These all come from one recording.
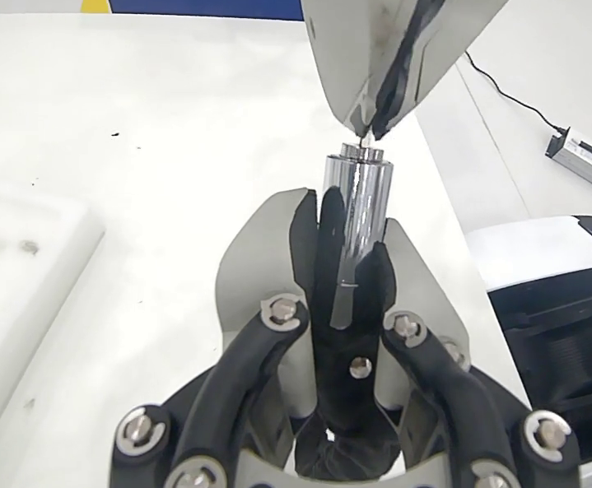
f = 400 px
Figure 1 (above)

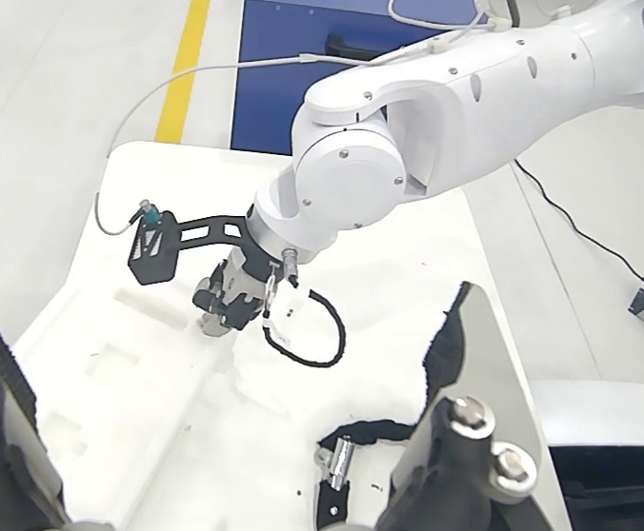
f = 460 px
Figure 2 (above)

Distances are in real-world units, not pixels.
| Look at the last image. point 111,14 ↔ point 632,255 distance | 243 centimeters |
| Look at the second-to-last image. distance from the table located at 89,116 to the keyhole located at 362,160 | 44 centimeters |
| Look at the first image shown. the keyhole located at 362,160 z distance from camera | 10 centimeters |
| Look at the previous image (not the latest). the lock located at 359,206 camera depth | 10 centimeters |
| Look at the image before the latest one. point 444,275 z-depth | 40 centimeters |
